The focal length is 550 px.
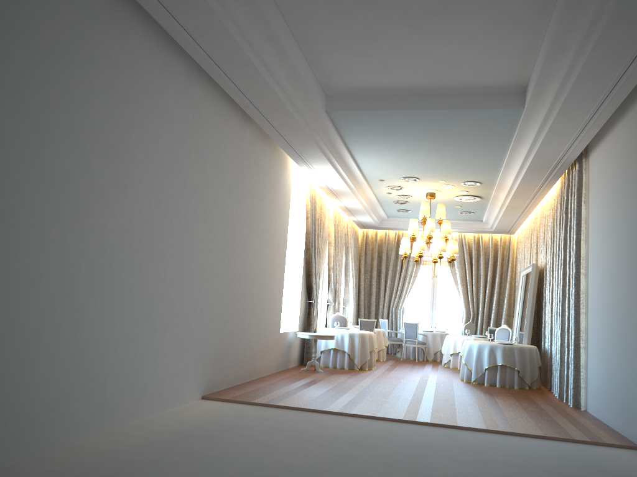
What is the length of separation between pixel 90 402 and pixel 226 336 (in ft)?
10.5

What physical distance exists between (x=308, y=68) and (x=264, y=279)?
12.9 ft

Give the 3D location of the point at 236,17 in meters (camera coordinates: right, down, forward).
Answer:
(-0.83, -2.22, 5.55)

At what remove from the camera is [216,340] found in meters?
7.90

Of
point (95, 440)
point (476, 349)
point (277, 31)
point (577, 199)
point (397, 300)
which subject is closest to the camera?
point (95, 440)

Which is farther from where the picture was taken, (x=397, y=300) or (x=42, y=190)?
(x=397, y=300)

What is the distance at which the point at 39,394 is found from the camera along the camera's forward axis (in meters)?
4.48

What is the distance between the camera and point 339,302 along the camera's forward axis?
50.4ft

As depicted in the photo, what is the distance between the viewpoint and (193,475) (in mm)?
4225

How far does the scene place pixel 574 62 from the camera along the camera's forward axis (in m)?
5.93

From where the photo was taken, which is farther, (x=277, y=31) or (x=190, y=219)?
(x=190, y=219)

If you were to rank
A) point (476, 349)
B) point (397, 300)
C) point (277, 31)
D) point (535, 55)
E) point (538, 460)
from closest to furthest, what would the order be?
1. point (538, 460)
2. point (277, 31)
3. point (535, 55)
4. point (476, 349)
5. point (397, 300)

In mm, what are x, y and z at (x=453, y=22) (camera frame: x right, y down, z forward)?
(1507, -2408, 6145)

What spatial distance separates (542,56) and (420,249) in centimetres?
667

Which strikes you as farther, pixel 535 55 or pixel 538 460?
pixel 535 55

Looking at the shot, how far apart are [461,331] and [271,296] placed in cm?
913

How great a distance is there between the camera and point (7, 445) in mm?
4167

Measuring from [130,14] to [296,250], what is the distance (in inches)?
297

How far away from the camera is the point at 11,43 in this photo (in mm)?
4048

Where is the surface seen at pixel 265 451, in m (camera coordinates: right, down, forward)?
(-0.48, 1.96, 5.07)

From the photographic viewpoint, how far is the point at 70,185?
4735mm

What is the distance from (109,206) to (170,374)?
235cm

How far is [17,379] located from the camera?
4239mm
